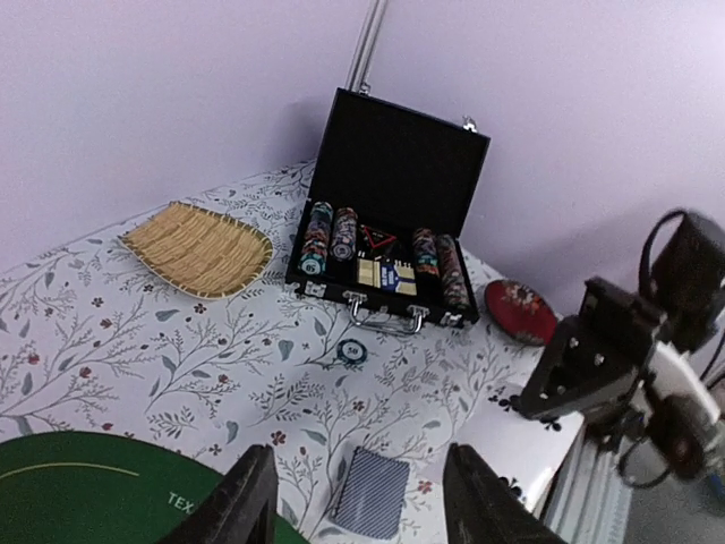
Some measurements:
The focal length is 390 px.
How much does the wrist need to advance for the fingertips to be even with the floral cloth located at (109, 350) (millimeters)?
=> Close to 238 mm.
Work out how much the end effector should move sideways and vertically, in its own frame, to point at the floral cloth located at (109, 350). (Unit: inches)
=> Aligning the claw with the floral cloth located at (109, 350) in the gripper's own frame takes 11.6 in to the left and 6.5 in down.
